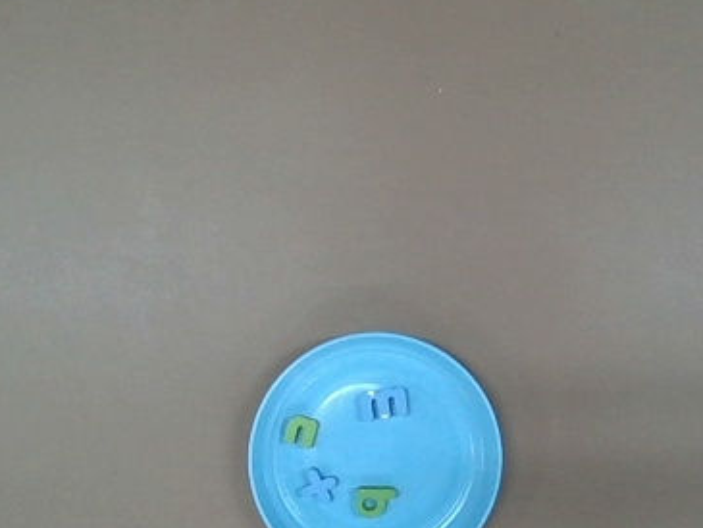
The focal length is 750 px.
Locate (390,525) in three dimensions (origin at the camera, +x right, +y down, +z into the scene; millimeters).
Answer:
(31, 212, 595)

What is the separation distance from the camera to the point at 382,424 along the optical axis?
60.2 cm

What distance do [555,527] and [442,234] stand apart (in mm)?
261

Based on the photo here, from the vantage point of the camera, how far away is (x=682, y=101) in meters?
0.62

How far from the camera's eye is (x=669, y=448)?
1.969 feet

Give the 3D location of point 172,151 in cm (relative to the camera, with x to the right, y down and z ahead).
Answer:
(-14.6, -9.2, 63.0)

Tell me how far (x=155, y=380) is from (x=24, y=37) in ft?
0.99

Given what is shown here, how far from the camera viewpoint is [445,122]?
0.63 m

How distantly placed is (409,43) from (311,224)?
0.17m

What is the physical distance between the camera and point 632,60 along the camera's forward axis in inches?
24.73

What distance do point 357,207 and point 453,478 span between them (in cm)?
23.6

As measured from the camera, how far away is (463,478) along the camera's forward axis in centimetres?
59.5

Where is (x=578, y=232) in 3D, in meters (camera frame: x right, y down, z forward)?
(0.191, -0.027, 0.617)

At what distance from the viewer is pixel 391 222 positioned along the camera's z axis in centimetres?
62.1

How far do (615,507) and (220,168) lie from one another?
43.2 centimetres

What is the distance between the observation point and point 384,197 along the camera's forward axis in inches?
24.53

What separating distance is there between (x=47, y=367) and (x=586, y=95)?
0.50 meters

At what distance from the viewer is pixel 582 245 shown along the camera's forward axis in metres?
0.62
